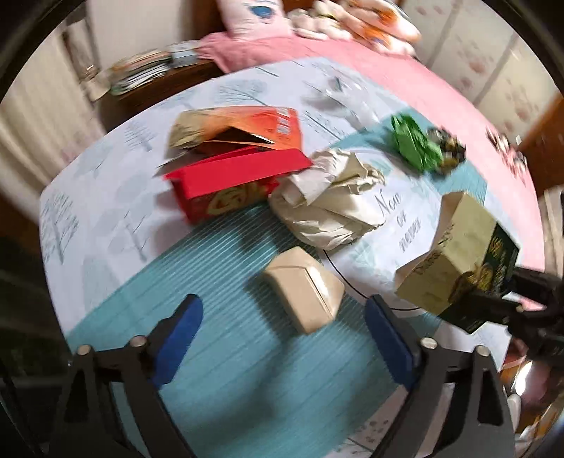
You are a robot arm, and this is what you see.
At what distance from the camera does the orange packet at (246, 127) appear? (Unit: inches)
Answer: 7.2 inches.
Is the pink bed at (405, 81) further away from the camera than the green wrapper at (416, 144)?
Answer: Yes.
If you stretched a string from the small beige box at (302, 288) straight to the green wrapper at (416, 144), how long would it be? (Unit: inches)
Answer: 9.0 inches.
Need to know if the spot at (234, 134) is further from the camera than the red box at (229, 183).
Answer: Yes.
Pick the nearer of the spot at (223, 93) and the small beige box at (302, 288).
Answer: The small beige box at (302, 288).
